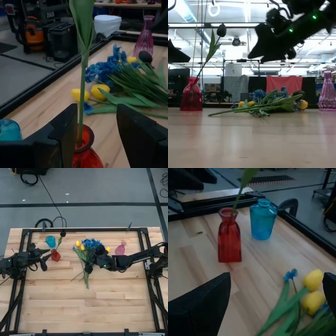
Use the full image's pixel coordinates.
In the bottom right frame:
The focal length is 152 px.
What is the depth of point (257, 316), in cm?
25.1
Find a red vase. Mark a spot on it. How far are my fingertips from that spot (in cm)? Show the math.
Where the fingertips would meet: at (278, 278), depth: about 10.9 cm
Red vase: at (229, 235), depth: about 30.3 cm
Ahead = object depth - fingertip depth = 30.3 - 10.9 = 19.4 cm
Right of the fingertips: about -8.0 cm
Down from the fingertips: about -5.2 cm
Distance = sqrt(ahead^2 + right^2 + down^2) = sqrt(19.4^2 + (-8.0)^2 + (-5.2)^2) = 21.6 cm
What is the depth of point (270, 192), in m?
2.907
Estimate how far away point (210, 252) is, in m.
0.352
